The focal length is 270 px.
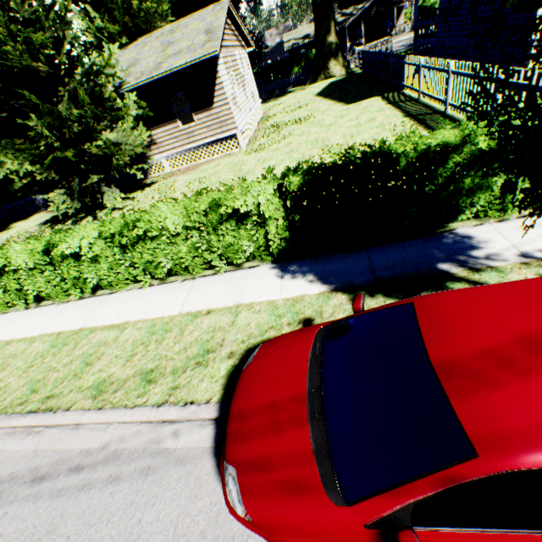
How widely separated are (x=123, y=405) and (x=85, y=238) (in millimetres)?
3976

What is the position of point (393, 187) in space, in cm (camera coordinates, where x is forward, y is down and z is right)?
(491, -151, 222)

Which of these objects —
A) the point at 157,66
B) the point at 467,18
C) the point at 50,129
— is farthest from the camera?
the point at 467,18

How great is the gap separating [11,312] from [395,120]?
15614 millimetres

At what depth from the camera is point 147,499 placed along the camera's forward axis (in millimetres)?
3336

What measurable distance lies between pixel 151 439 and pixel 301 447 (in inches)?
108

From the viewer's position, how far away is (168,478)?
136 inches

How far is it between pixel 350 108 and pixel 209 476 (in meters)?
17.9

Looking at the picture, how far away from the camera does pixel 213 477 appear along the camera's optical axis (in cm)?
331

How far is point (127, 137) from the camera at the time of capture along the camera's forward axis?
495 inches

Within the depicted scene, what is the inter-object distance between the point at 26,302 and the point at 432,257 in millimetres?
11364

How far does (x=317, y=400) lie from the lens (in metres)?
2.53

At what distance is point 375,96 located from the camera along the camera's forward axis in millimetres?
15984

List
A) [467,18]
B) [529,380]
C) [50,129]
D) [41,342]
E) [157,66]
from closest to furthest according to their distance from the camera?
[529,380] < [41,342] < [50,129] < [157,66] < [467,18]

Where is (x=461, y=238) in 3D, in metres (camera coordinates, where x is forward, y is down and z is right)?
(4.99, -0.60, 3.52)

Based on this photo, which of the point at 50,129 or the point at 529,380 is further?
the point at 50,129

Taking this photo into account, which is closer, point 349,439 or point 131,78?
point 349,439

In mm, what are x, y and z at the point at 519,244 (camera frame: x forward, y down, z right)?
(4496, -443, 4124)

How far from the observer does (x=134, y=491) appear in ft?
11.3

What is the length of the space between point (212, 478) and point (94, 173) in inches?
592

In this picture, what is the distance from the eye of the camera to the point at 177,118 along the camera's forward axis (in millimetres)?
14914

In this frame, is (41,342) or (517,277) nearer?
(517,277)

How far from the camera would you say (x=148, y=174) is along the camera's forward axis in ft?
56.4
